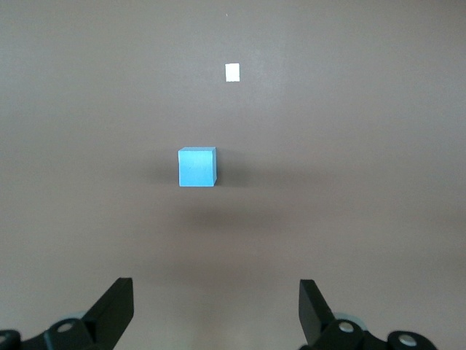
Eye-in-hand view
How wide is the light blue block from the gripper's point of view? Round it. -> Approx. 6 cm
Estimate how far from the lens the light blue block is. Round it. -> Approx. 48 cm
